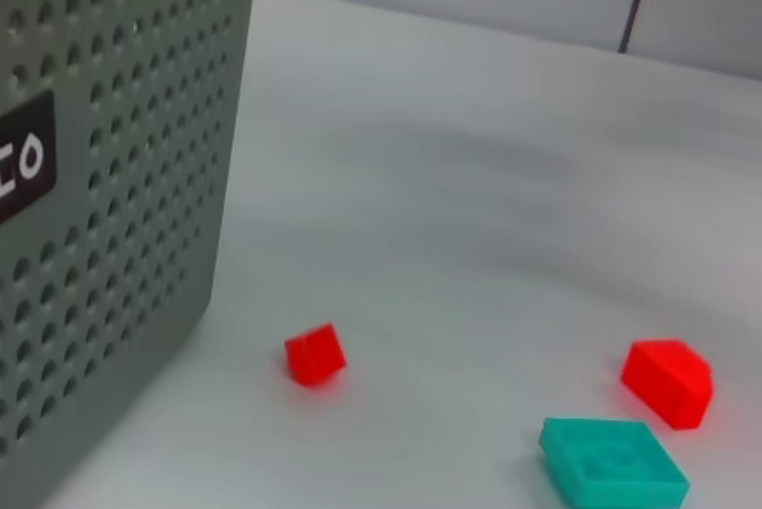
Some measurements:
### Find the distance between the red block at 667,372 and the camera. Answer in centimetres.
35.1

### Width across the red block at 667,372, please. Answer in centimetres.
3.2

